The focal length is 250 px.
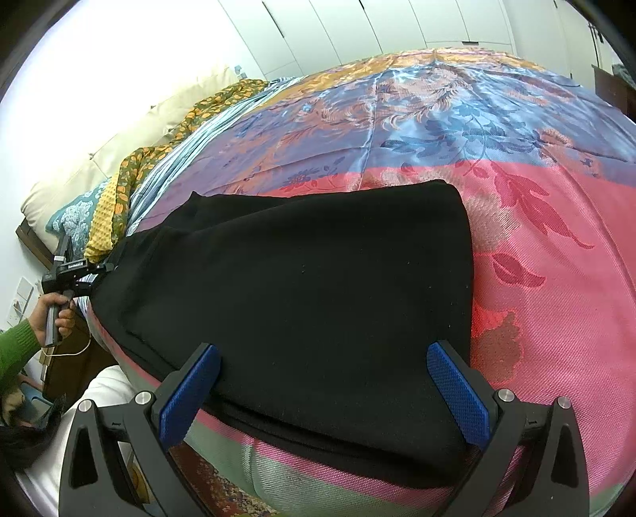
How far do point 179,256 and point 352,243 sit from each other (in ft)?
0.615

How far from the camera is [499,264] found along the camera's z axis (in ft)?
0.376

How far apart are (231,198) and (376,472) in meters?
0.287

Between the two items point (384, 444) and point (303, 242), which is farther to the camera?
point (303, 242)

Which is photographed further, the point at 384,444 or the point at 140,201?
the point at 140,201

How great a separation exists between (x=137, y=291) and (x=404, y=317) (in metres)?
0.252

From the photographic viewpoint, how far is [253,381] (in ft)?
0.364

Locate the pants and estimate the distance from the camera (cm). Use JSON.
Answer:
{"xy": [297, 278], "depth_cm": 14.9}

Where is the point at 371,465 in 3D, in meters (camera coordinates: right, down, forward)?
(0.020, 0.080, 0.075)

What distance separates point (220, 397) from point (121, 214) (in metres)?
0.770

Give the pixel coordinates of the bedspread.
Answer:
(556,239)

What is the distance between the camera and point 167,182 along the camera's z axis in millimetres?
660

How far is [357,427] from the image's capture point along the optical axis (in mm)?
85

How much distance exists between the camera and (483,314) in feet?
0.345

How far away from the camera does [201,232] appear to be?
22.9cm

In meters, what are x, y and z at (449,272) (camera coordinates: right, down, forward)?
(0.069, 0.000, 0.119)

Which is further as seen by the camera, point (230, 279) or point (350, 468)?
point (230, 279)

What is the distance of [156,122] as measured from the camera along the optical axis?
86.3 centimetres

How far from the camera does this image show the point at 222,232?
209 mm
